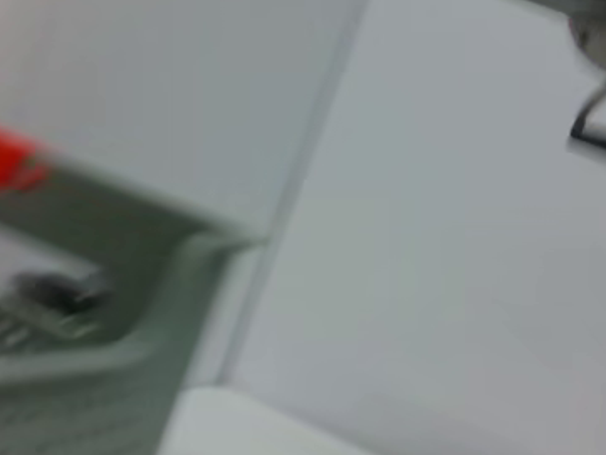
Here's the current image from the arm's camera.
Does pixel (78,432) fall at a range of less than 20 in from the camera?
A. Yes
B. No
A.

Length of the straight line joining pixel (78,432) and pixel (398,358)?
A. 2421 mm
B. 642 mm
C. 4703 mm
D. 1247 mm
B.

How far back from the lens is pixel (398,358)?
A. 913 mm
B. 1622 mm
A.

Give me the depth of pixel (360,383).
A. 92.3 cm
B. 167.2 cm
A.

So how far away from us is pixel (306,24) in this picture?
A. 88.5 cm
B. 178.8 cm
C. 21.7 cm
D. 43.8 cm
A.

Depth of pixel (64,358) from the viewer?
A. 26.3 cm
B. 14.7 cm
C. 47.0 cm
A.

